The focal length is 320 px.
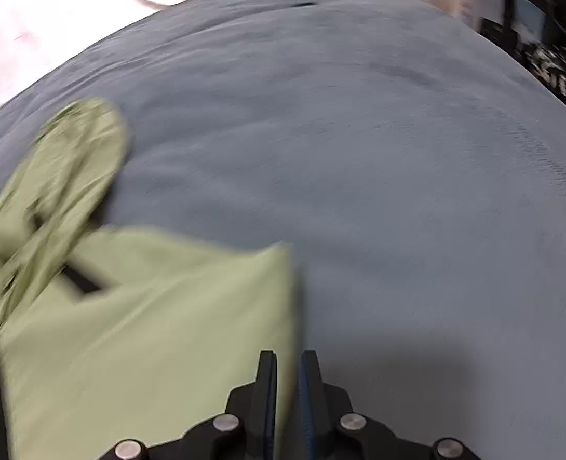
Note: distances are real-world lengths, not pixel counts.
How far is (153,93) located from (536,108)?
46.6 cm

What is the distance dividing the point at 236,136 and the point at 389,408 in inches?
9.96

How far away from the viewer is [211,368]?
0.16 meters

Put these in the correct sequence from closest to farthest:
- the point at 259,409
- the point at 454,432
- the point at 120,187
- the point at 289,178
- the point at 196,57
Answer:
the point at 259,409
the point at 454,432
the point at 289,178
the point at 120,187
the point at 196,57

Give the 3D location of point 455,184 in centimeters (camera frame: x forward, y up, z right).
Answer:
(21.3, 3.8, 12.8)

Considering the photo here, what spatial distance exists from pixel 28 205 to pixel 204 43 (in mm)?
358

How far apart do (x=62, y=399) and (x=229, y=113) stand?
0.30m

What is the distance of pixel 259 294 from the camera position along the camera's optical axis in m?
0.18

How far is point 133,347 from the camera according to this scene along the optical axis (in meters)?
0.18

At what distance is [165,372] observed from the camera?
16.5 cm

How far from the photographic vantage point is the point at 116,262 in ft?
0.74

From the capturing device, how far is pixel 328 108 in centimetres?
28.7

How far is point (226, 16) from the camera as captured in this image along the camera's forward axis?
51.8 cm

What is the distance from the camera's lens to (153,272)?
0.21 meters

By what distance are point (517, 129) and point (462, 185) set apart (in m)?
0.11

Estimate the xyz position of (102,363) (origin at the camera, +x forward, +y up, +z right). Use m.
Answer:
(0.178, -0.086, -0.125)

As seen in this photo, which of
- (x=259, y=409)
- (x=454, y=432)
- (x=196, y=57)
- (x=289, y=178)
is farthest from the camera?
(x=196, y=57)

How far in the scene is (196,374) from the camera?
0.16 meters

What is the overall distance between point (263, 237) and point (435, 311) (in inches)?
4.81

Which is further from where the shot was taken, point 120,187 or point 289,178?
point 120,187

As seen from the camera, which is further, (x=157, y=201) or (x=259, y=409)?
(x=157, y=201)

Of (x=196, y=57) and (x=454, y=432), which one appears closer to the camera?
(x=454, y=432)

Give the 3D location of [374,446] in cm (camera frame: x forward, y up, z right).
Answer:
(6.1, -5.1, 2.2)
